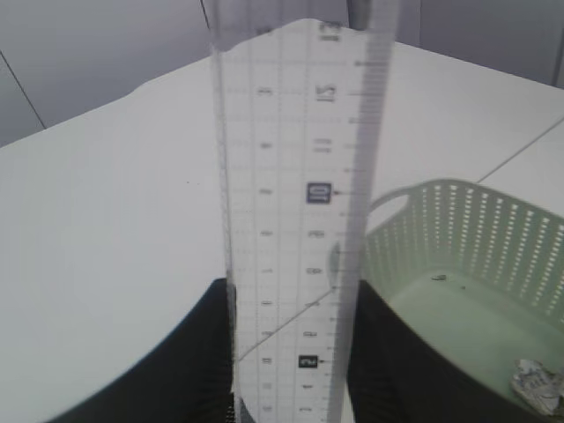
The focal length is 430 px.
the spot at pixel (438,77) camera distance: 67.2 centimeters
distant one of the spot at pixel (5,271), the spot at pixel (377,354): the spot at pixel (5,271)
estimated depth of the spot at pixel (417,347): 8.3 centimeters
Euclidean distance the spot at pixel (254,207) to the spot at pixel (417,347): 4.3 centimeters
